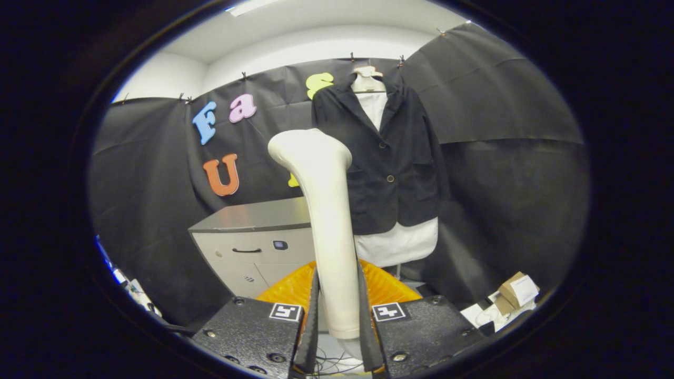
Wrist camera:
[request] Tell me how far into the scene the dark jacket at (395, 157) sits, measured from the camera.
[reply] 52.3 cm.
[request] Compare the depth of the grey cabinet at (253, 237) and pixel (409, 76); which is closer to the camera?
[reply] The grey cabinet at (253, 237).
[request] Of pixel (432, 87) and pixel (364, 140), which is a longer way from the camera?
[reply] Pixel (432, 87).
[request] Which of pixel (475, 250) and the white shirt at (398, 243) is at the front, depth-wise?
[reply] The white shirt at (398, 243).
[request] Tell me how far into the scene pixel (430, 185) sits, measured from the camera.
[reply] 53.2 cm.
[request] Determine the distance from the white shirt at (398, 243) to the grey cabinet at (253, 237).
[reply] 49.5 cm.
